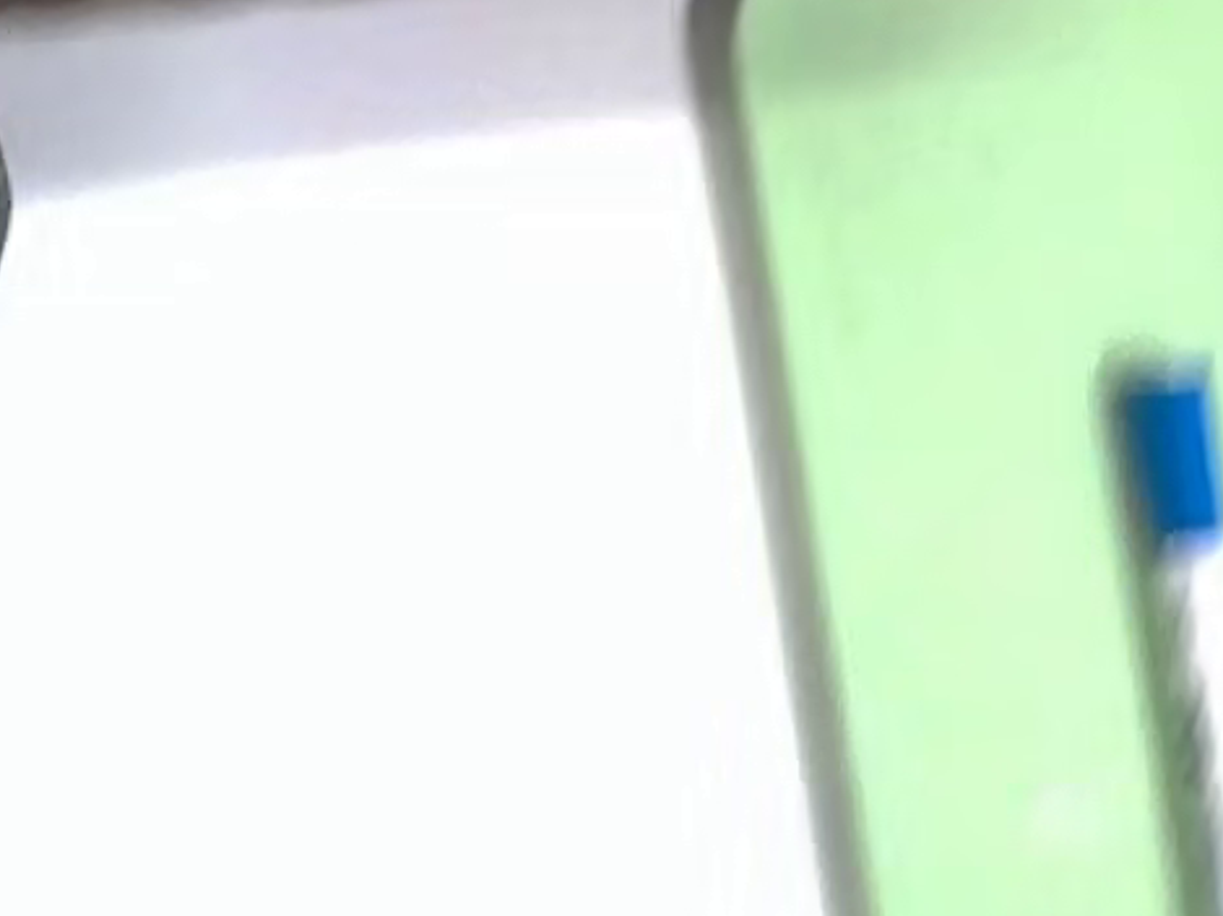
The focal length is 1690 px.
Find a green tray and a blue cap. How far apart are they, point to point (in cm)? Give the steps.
Green tray: pixel (1010, 74), depth ≈ 38.5 cm
Blue cap: pixel (1161, 394), depth ≈ 36.2 cm
Gap across the image ≈ 7.6 cm
Depth gap = 38.5 - 36.2 = 2.3 cm
Total distance = √(gap across the image² + depth gap²) = √(7.6² + 2.3²) = 7.9 cm
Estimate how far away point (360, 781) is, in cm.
34.8
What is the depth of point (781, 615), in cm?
36.1
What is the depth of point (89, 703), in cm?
34.8
